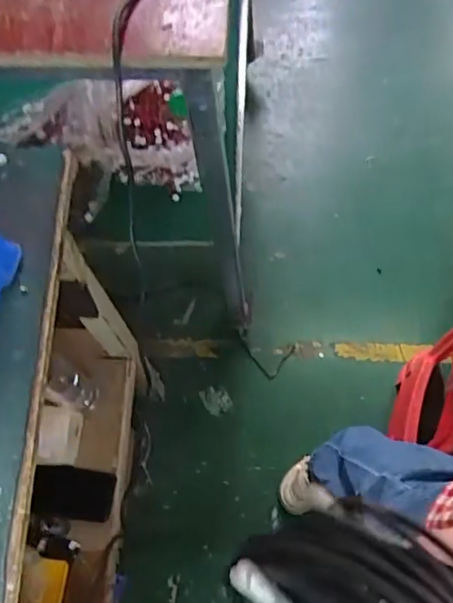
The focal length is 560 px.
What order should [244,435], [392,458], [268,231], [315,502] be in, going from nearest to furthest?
1. [392,458]
2. [315,502]
3. [244,435]
4. [268,231]

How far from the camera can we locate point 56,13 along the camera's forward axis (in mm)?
661

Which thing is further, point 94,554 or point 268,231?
point 268,231

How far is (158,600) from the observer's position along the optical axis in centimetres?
112.3

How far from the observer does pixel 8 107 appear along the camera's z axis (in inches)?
46.86

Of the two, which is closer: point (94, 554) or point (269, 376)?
point (94, 554)

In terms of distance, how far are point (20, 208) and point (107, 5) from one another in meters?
0.229

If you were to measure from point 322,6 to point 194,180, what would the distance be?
956 mm

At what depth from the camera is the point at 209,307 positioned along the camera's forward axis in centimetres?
135.8

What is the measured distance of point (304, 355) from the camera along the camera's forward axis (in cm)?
134.5

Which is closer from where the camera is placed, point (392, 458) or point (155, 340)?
point (392, 458)

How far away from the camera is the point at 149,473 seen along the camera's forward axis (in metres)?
1.248

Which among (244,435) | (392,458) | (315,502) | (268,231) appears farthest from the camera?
(268,231)

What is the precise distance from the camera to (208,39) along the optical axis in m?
0.660

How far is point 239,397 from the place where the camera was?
51.65 inches

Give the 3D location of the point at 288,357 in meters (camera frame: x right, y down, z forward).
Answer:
(0.152, 0.141, 1.340)

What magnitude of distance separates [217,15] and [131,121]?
1.599 ft

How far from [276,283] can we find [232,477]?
1.733 ft

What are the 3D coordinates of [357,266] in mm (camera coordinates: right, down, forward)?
(362, -86, 1542)

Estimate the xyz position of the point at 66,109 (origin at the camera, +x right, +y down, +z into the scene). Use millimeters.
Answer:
(-276, -327, 1118)

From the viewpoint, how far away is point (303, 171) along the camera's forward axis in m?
1.605

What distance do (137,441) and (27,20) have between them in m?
0.845

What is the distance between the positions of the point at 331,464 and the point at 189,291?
1.762 ft
